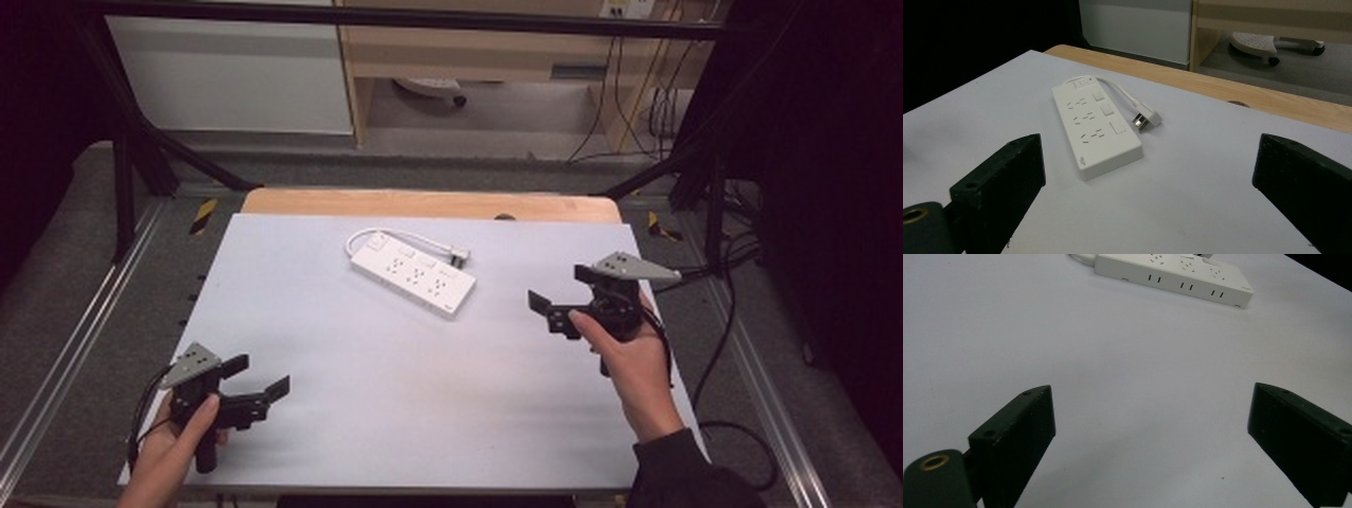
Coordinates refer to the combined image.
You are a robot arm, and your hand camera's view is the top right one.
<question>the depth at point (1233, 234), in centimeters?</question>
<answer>~22.6 centimeters</answer>
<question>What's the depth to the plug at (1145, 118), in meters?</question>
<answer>~0.336 meters</answer>
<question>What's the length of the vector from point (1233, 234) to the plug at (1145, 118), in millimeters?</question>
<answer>~180 millimeters</answer>
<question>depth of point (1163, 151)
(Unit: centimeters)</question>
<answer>~31.6 centimeters</answer>
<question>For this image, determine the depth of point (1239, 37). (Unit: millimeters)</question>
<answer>~1702 millimeters</answer>
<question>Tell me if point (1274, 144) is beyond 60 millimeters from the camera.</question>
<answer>yes</answer>
